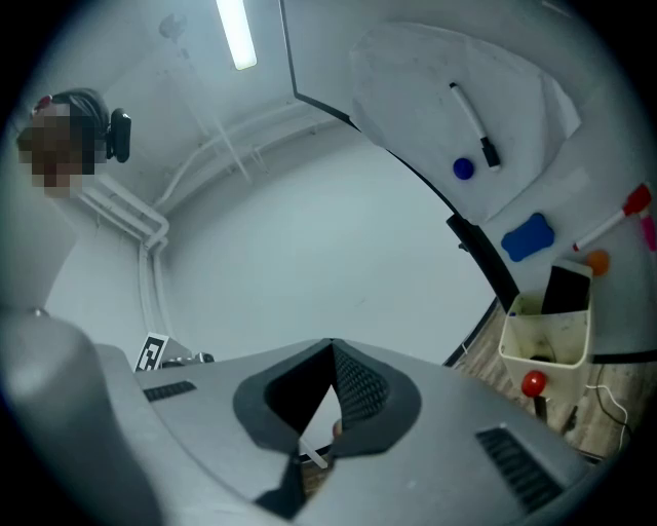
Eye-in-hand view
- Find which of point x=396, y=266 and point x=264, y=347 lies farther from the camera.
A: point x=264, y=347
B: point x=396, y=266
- B
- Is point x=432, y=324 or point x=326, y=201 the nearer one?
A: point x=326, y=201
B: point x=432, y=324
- B
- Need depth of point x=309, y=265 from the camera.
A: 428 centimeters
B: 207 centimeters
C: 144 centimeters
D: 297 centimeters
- C
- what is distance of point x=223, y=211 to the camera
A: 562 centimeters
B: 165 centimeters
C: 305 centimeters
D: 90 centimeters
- B
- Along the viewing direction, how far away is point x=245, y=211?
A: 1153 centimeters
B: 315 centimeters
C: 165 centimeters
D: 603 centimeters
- C
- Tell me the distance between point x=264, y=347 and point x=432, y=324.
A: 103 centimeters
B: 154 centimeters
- B
